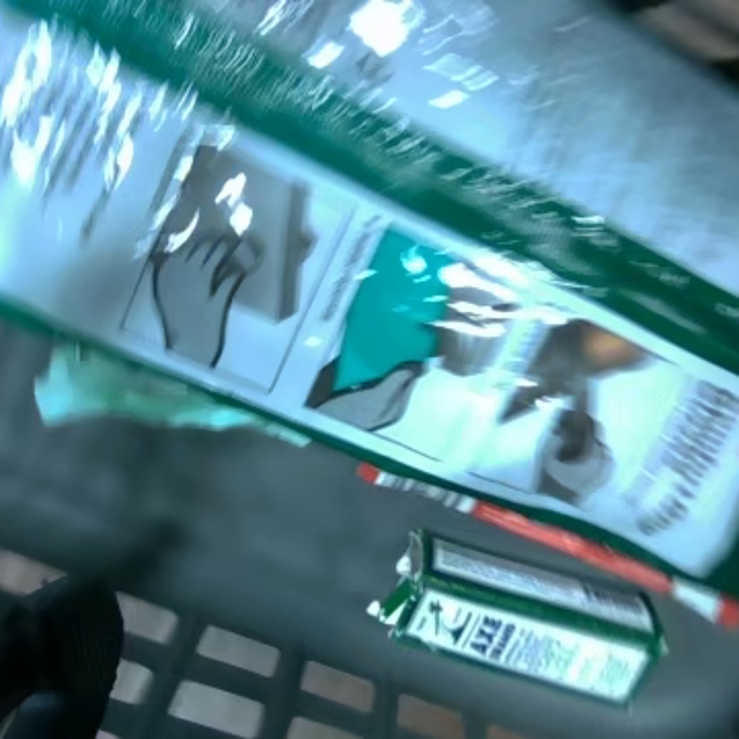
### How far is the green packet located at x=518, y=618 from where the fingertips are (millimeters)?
141

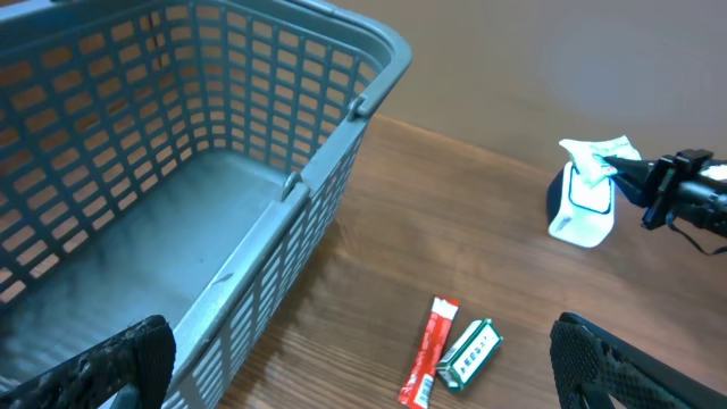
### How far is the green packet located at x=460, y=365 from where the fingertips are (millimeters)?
373

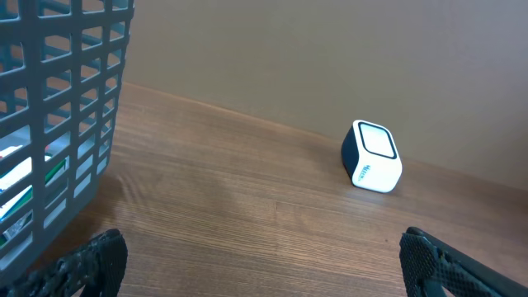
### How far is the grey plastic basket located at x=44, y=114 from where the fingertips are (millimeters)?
156

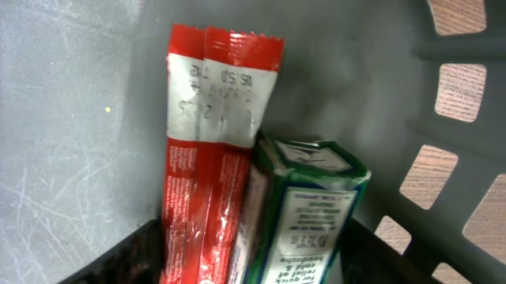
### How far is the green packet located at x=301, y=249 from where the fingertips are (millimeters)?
24

